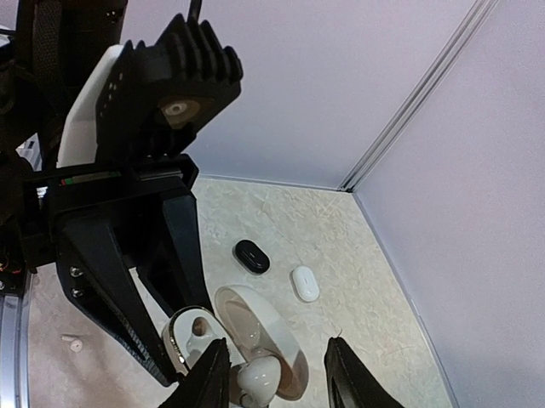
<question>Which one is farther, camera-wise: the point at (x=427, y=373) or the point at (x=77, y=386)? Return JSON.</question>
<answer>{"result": "point at (x=427, y=373)"}</answer>
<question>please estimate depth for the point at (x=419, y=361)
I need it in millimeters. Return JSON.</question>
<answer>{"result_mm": 479}</answer>
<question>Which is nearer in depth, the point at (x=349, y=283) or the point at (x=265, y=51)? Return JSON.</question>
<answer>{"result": "point at (x=265, y=51)"}</answer>
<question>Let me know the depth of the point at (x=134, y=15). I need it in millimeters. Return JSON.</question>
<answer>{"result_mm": 340}</answer>
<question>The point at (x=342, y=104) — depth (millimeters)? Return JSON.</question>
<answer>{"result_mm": 603}</answer>
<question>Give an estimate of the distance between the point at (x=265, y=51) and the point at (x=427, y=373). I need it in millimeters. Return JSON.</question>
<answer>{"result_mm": 698}</answer>
